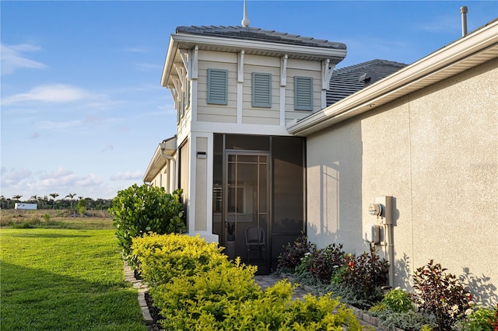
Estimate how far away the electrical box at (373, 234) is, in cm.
606.6
